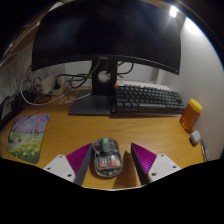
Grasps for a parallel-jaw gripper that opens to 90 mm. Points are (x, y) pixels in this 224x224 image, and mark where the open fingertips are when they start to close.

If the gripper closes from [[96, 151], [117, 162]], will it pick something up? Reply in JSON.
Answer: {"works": false, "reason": "too_narrow"}

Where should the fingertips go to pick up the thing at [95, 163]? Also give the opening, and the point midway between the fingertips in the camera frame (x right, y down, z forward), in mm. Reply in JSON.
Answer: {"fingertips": [[88, 160], [124, 156]], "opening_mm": 70, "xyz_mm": [-10, 90, 148]}

